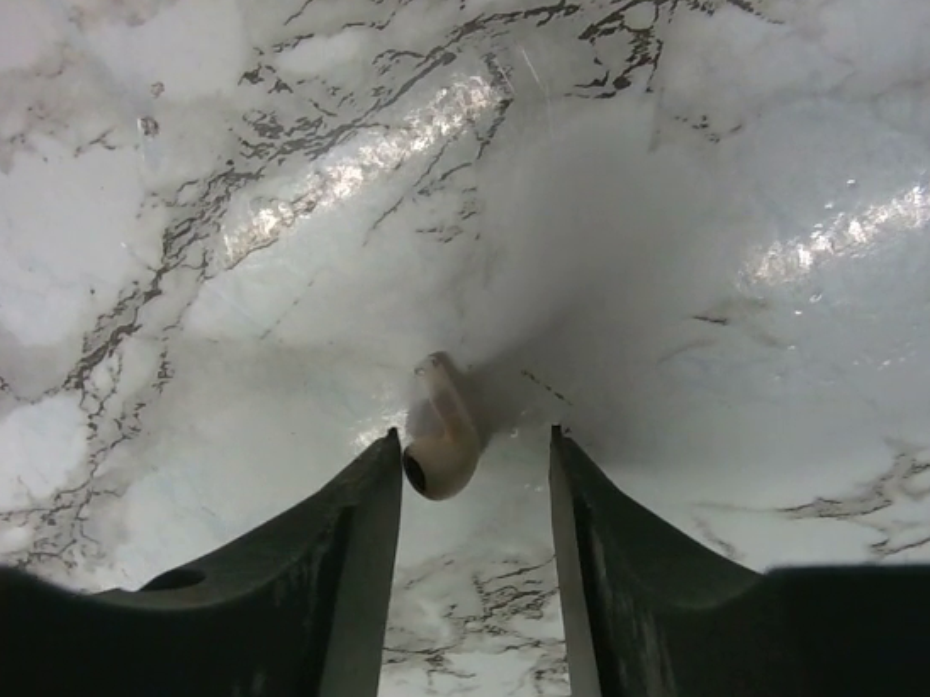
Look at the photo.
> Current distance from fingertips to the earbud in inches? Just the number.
0.4
